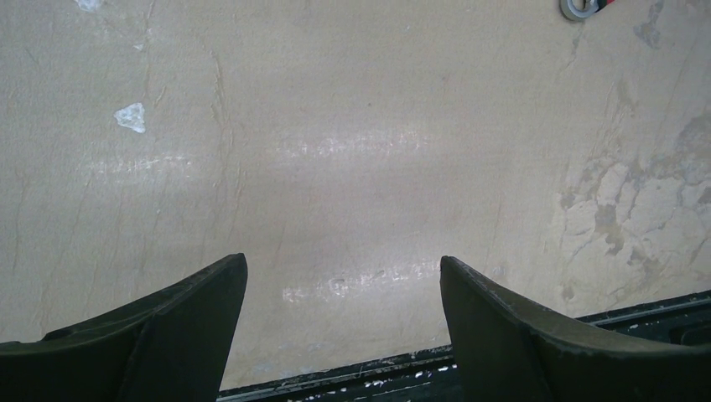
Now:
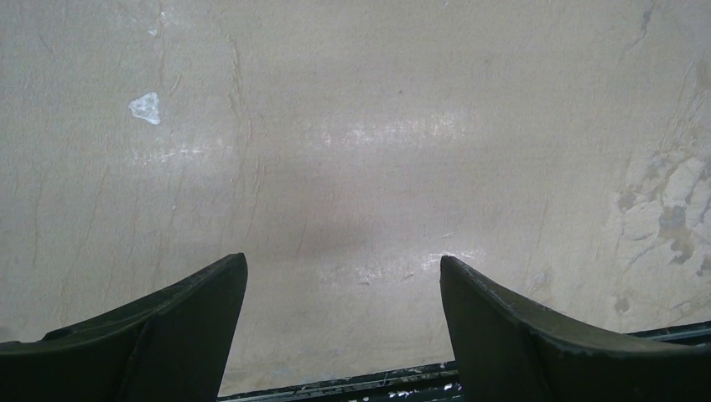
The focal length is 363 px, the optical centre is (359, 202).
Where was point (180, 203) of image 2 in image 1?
[164, 208]
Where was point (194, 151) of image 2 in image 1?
[179, 157]
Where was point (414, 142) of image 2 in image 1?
[382, 150]
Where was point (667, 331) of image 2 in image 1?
[607, 315]
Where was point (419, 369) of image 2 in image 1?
[392, 361]
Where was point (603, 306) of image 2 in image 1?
[552, 295]
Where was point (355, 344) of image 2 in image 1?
[333, 338]
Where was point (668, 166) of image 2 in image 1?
[600, 170]
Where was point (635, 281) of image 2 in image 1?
[577, 272]
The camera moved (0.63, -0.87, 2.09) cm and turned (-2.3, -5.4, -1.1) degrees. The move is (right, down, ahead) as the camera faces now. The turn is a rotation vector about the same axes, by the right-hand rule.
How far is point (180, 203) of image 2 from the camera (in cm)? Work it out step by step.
Match in image 1: (164, 208)
Lens distortion: small
Without the rotation = (164, 208) rotated by (2.3, 5.4, 1.1) degrees = (206, 190)
Parallax in x = 206 − 180 = 26 px
Pixels from centre = 206 − 359 = -153 px
Depth = (focal length × move right − pixels from centre × move ahead) / parallax = (363 × 0.63 − (-153) × 2.09) / 26 = (228.69 − (-319.77)) / 26 = 548.46 / 26 = 21.1 cm
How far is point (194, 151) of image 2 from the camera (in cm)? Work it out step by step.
Match in image 1: (179, 157)
Lens distortion: small
Without the rotation = (179, 157) rotated by (2.3, 5.4, 1.1) degrees = (220, 141)
Parallax in x = 220 − 194 = 26 px
Pixels from centre = 220 − 359 = -139 px
Depth = (focal length × move right − pixels from centre × move ahead) / parallax = (363 × 0.63 − (-139) × 2.09) / 26 = (228.69 − (-290.51)) / 26 = 519.2 / 26 = 20.0 cm
